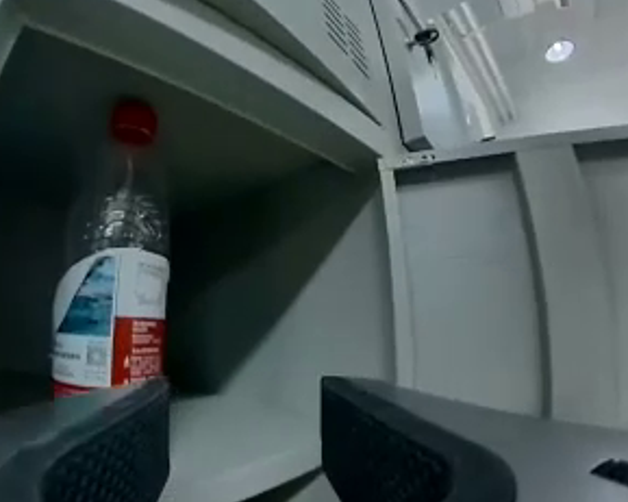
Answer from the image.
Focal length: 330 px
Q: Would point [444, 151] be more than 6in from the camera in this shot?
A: Yes.
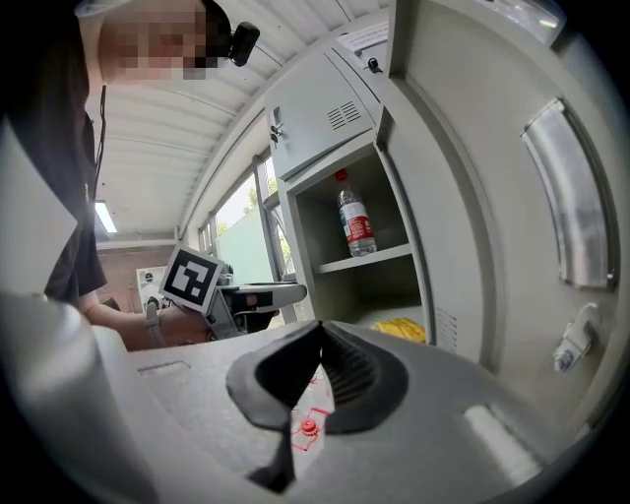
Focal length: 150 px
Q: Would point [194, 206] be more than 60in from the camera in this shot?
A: Yes.
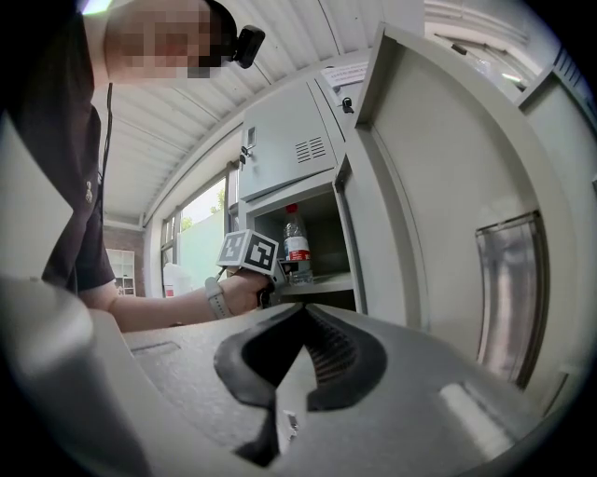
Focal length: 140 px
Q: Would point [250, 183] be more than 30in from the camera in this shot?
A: No.
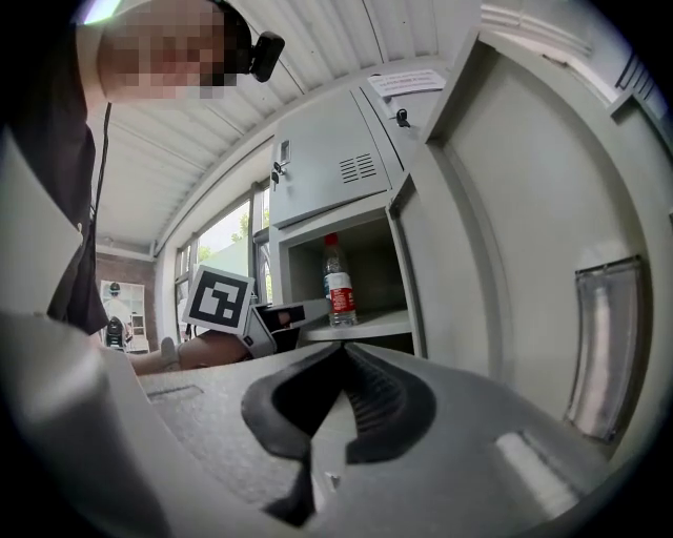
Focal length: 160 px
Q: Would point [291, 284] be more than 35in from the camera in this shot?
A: No.
